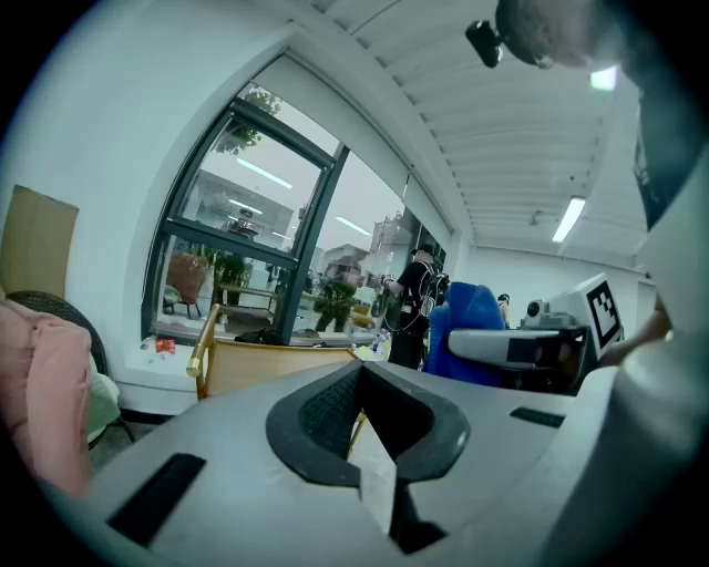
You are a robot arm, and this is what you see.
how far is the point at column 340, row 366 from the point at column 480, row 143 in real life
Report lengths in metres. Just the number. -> 2.424
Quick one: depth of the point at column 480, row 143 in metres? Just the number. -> 1.304
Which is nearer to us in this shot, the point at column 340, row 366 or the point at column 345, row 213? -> point at column 340, row 366
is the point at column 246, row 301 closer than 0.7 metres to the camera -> No.
